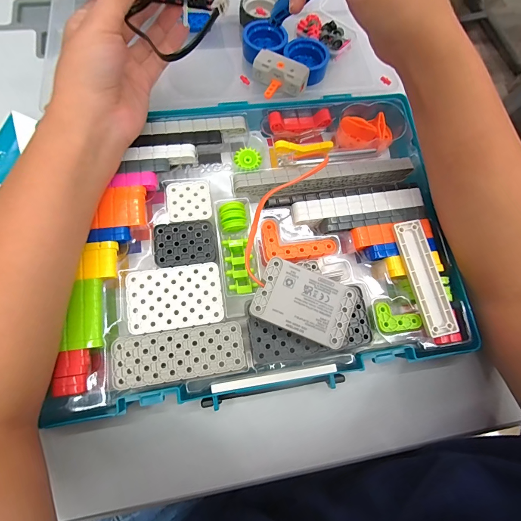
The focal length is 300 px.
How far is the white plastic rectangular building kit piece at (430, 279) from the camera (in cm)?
26.0
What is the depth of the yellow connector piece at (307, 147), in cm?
29.6
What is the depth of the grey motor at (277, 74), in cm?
30.5
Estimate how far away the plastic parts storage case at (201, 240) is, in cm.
28.1
